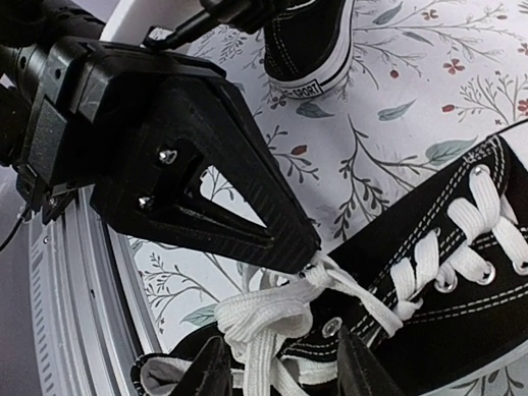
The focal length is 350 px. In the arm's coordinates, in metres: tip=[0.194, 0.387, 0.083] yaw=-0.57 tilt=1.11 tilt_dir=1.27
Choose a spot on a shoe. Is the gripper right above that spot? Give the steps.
Shoe: at (479, 265)
Going straight down, the gripper lands at: (321, 354)
Error right in the image ≈ 0.062 m
Error up in the image ≈ 0.023 m
Image right, in the arm's axes = (cos(yaw), sin(yaw)) = (cos(-0.57), sin(-0.57)) = (0.842, -0.540)
Image up, in the arm's axes = (-sin(yaw), cos(yaw)) = (0.540, 0.842)
Move = error right × image right + error up × image up = 0.062 × (0.842, -0.540) + 0.023 × (0.540, 0.842) = (0.065, -0.014) m
New position = tip + move = (0.194, 0.387) + (0.065, -0.014) = (0.259, 0.373) m
Length of the move = √(0.065² + (-0.014)²) = 0.066 m
Lined up (within 0.02 m)? 0.066 ≥ 0.02, so no
